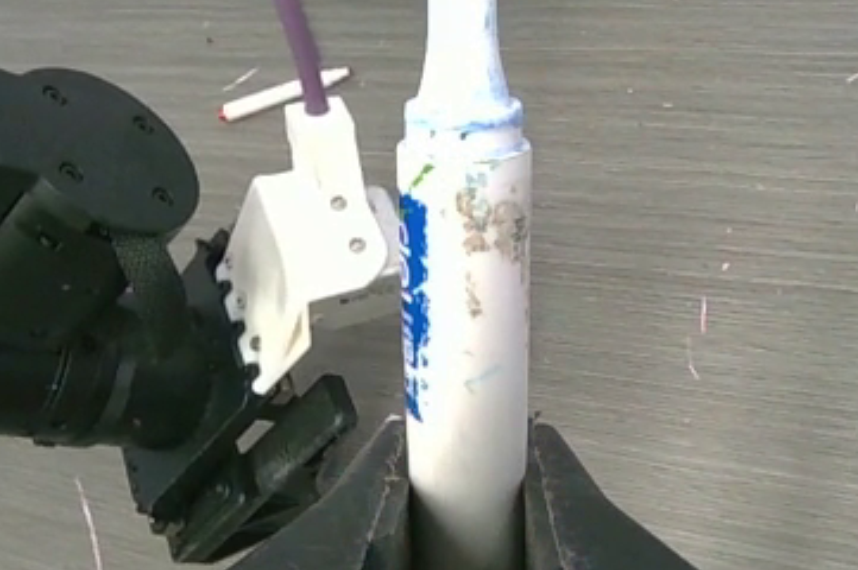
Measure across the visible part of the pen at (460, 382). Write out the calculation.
Physical size: about 1.4 cm
Edges: (405, 382), (526, 382)
Size in the image = 526 - 405 = 121 px
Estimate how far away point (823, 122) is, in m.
0.429
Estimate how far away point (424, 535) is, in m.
0.116
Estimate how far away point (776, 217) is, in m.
0.421
